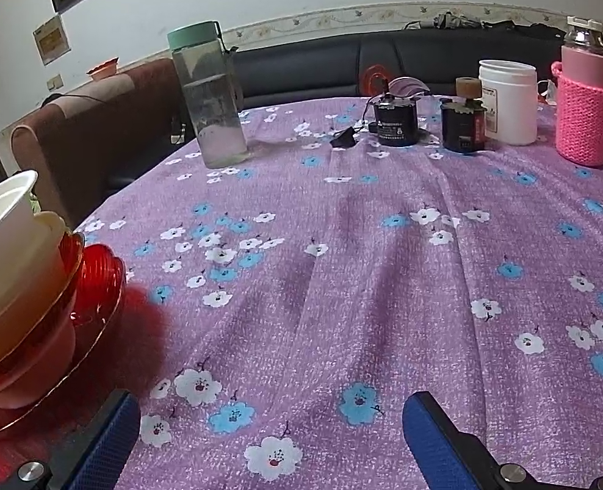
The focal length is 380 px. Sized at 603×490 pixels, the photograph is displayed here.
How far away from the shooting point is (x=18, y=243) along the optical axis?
0.531ft

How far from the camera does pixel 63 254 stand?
19.6 centimetres

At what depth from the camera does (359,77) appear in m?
1.411

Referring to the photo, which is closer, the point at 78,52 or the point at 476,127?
the point at 476,127

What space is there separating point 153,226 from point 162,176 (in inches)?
5.83

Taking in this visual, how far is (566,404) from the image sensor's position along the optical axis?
148 millimetres

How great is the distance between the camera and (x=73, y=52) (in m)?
1.865

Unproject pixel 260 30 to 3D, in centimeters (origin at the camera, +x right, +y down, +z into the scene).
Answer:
(-17.8, -107.0, 162.8)

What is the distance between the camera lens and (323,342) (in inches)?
8.65

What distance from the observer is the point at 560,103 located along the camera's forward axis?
36.3 centimetres

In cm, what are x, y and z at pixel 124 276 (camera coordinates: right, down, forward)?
(-12.2, 1.9, 23.7)

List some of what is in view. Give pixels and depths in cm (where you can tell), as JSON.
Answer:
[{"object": "pink-sleeved bottle", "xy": [584, 104]}, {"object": "clear bottle", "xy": [212, 107]}, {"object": "purple flowered cloth", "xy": [398, 266], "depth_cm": 26.5}, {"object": "white jar", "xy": [508, 101], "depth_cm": 40.6}]

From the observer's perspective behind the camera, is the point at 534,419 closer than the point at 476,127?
Yes

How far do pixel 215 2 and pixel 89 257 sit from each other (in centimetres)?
183.8

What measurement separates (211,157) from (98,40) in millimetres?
2044

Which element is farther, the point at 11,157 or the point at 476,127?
the point at 11,157

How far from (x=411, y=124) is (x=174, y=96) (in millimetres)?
1625

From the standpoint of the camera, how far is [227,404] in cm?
18.9
